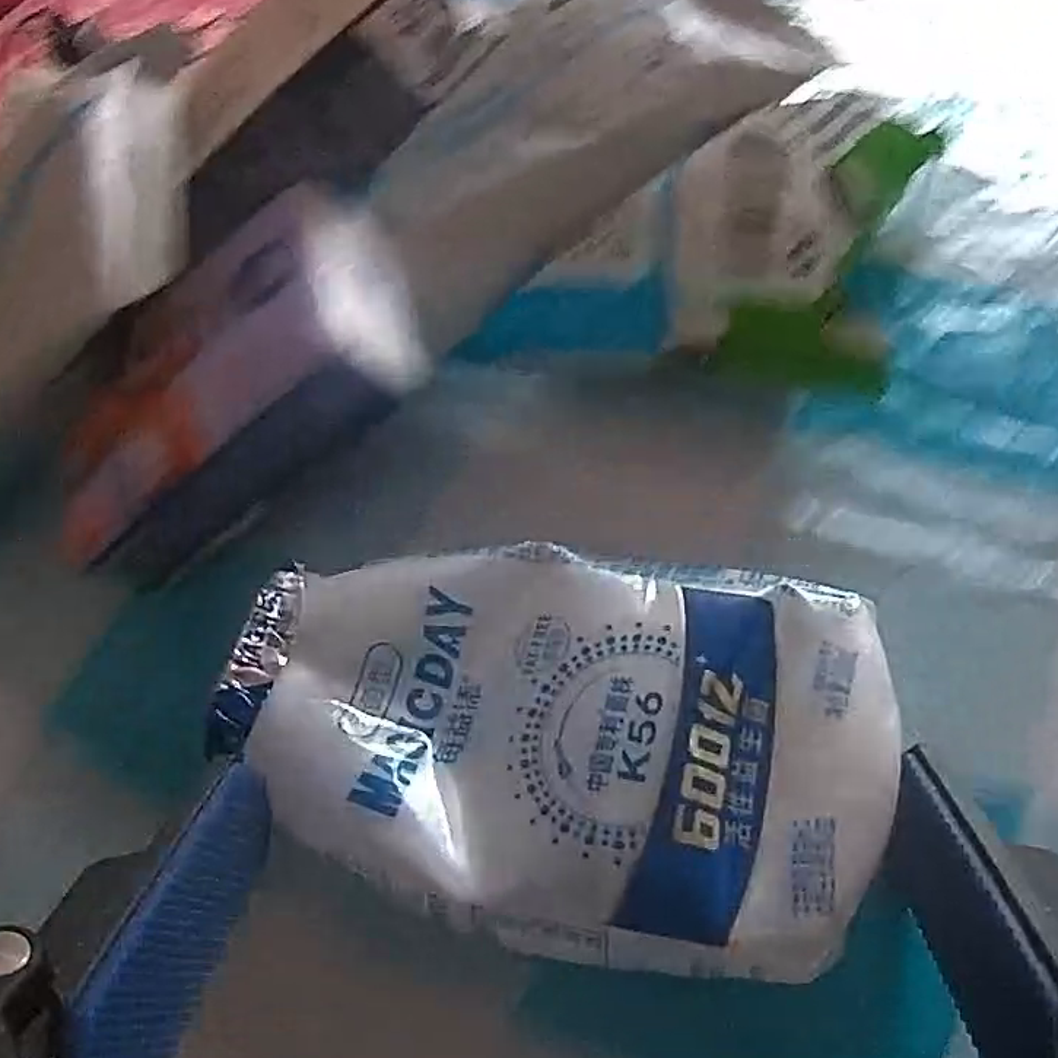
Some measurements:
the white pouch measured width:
5 cm
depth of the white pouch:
10 cm
